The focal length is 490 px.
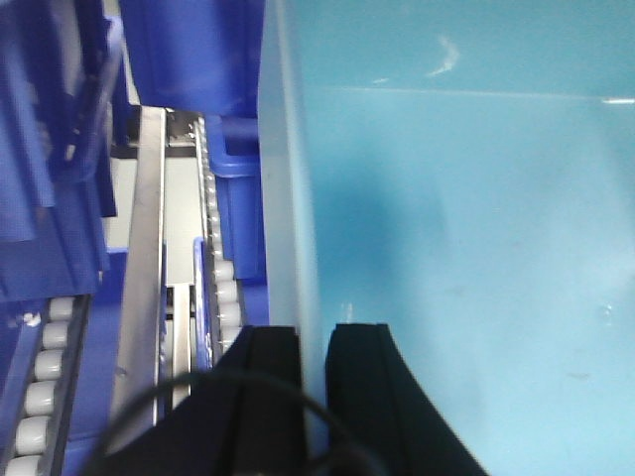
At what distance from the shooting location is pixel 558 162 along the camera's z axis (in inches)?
9.15

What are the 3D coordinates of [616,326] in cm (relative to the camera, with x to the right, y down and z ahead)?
(14.3, 5.1, 22.7)

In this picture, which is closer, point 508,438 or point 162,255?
point 508,438

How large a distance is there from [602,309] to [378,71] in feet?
0.49

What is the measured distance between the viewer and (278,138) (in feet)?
0.52

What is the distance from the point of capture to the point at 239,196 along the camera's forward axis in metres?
0.44

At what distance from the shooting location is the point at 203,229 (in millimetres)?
640

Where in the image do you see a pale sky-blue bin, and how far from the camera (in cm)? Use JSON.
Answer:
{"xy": [466, 219], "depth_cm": 21.5}

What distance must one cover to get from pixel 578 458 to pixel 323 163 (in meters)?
0.17

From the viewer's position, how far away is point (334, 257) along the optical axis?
215 mm

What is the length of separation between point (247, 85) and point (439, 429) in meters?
0.42

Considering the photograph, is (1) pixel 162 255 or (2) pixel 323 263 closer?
(2) pixel 323 263

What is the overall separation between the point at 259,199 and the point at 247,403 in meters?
0.36

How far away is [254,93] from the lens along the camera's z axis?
47.6cm

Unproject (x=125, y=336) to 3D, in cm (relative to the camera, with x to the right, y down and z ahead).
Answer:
(-16.6, 11.1, 45.2)

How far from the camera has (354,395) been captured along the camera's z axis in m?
0.09

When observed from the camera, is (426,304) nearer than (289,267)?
No

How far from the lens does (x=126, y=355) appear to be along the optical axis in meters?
0.44
